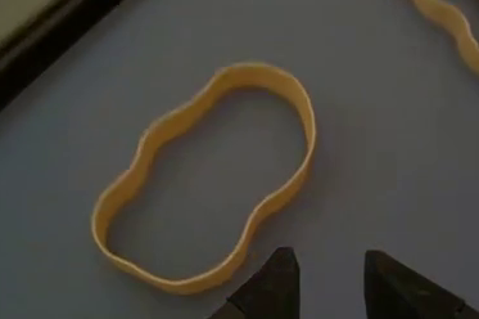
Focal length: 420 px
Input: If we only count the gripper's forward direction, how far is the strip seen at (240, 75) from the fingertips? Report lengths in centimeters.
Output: 16.1
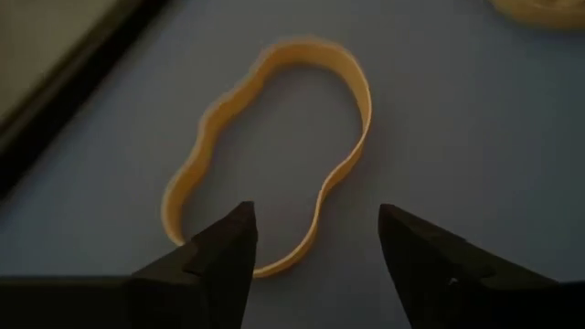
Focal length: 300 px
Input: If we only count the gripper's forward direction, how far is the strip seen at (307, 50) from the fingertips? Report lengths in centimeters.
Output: 10.1
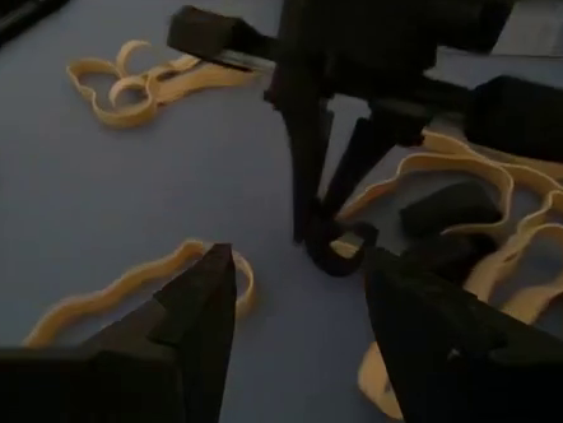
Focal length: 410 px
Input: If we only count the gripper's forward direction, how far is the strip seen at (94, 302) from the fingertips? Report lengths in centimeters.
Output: 11.0
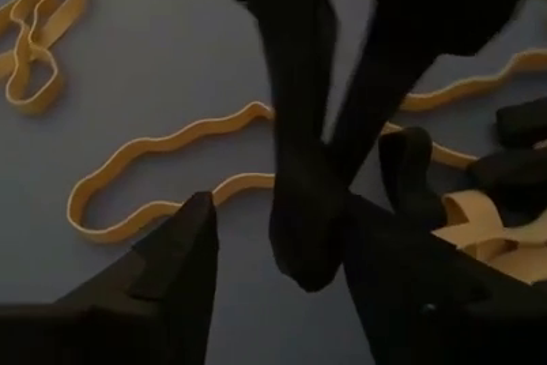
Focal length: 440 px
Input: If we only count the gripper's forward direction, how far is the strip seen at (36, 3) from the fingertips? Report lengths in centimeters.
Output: 33.1
